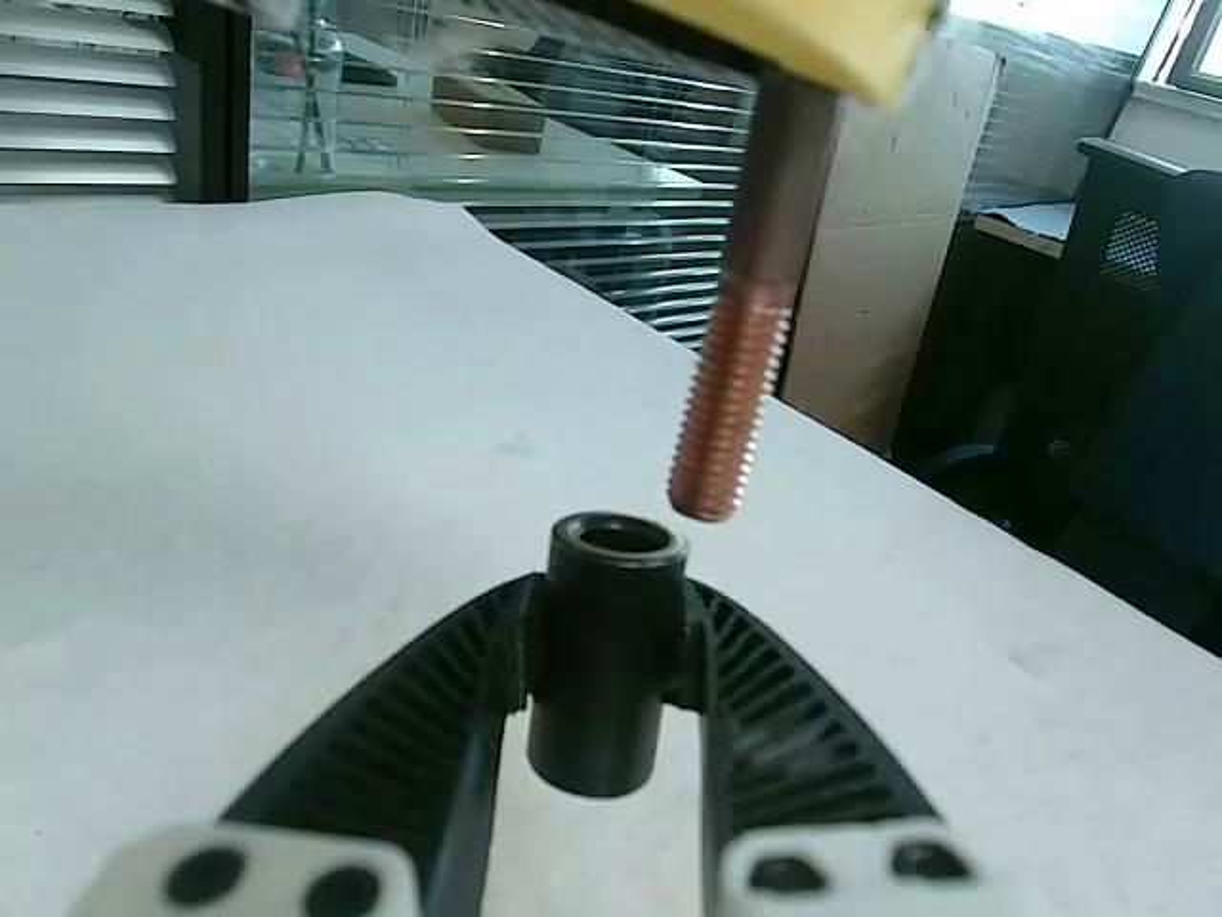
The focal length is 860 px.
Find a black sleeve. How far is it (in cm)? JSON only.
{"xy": [608, 671], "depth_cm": 12.3}
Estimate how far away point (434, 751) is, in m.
0.09
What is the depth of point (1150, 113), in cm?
172.7
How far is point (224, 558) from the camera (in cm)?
31.0
